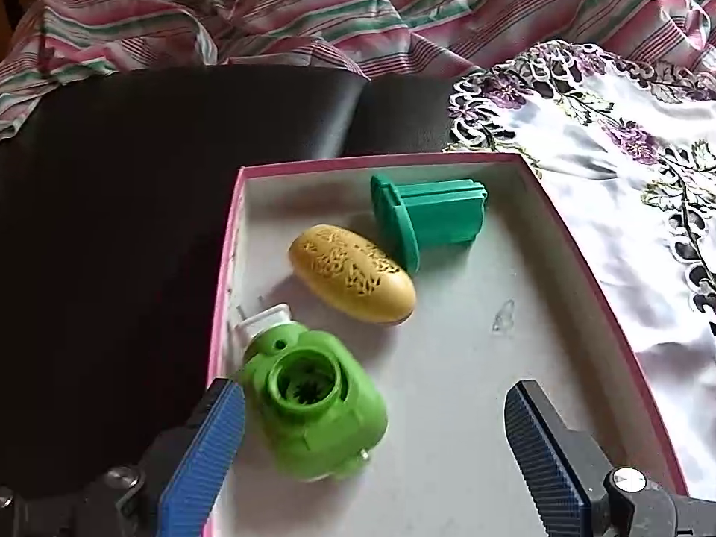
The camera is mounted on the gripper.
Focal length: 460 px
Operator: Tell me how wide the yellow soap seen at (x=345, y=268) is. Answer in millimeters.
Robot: 37 millimetres
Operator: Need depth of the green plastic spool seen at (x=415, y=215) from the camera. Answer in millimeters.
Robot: 245 millimetres
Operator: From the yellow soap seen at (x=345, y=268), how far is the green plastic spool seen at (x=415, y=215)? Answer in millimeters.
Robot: 51 millimetres
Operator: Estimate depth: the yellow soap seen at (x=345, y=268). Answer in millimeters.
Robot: 222 millimetres
